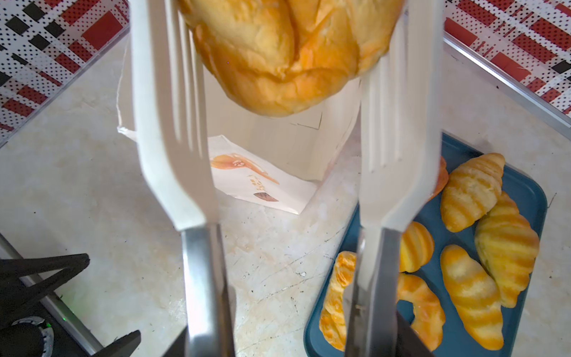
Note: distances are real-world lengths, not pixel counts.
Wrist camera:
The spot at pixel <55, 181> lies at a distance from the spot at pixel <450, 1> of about 29.4 inches.
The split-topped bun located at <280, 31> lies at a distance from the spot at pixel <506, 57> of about 23.0 inches.
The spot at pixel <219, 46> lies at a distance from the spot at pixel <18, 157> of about 20.5 inches.
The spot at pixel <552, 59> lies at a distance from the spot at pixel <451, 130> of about 8.3 inches.
